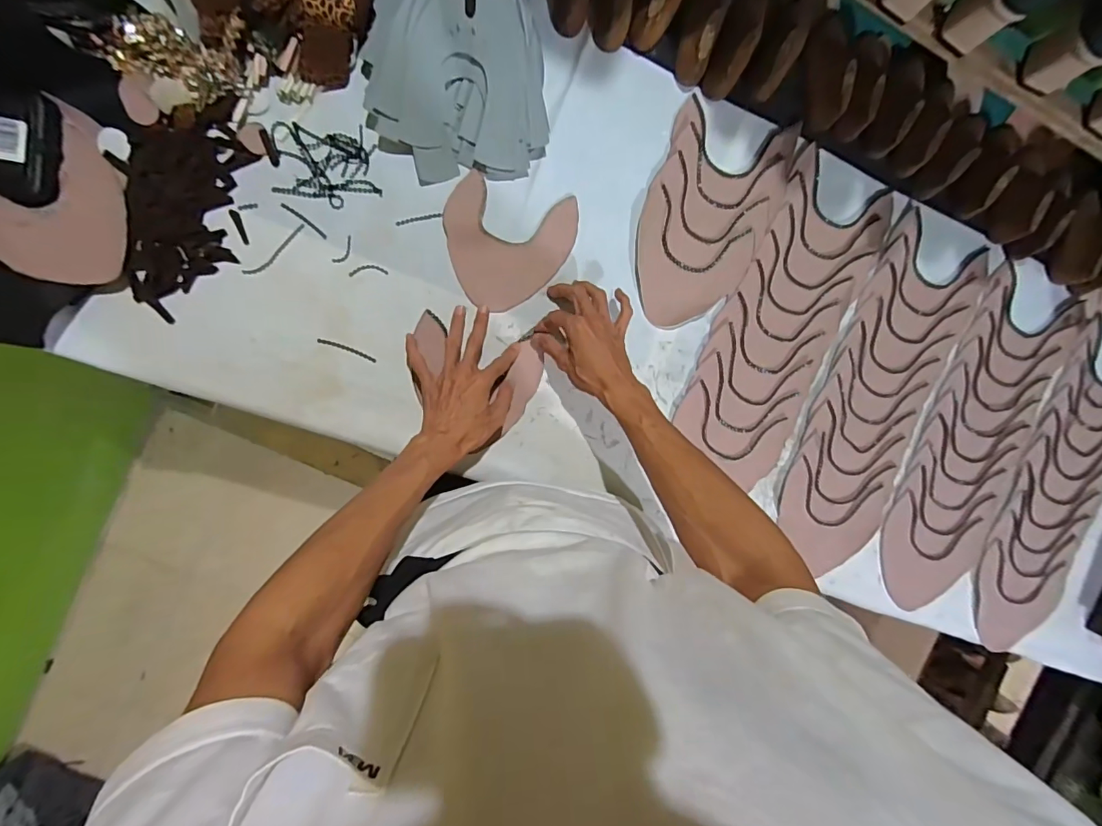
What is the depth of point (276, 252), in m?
0.570
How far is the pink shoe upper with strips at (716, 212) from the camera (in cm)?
64.0
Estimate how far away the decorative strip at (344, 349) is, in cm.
59.2
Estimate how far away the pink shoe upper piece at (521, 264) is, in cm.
60.6
